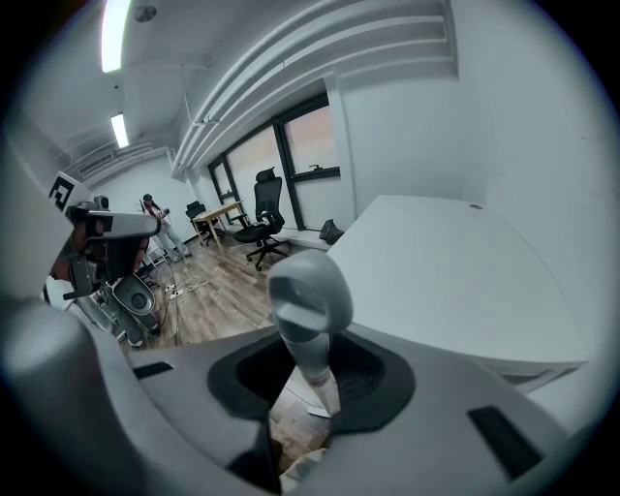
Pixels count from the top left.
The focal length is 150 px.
Relative to the camera, the white table at pixel (437, 271) sits at a depth of 234 mm.
As for the spot at pixel (428, 199) and the spot at pixel (434, 189), the farther away is the spot at pixel (434, 189).
Ranking the spot at pixel (371, 307) and the spot at pixel (374, 166) by depth, the farther comes out as the spot at pixel (374, 166).
Of the spot at pixel (292, 164) and the spot at pixel (257, 336), the one sitting further away is the spot at pixel (292, 164).
The distance between the lens and the spot at pixel (202, 262) is 2323 mm.
The straight-line distance between the spot at pixel (434, 189) and the white table at pixel (437, 271) is 1117 mm.
A straight line from the spot at pixel (374, 166) to the spot at pixel (257, 336) would be 1403 mm long.
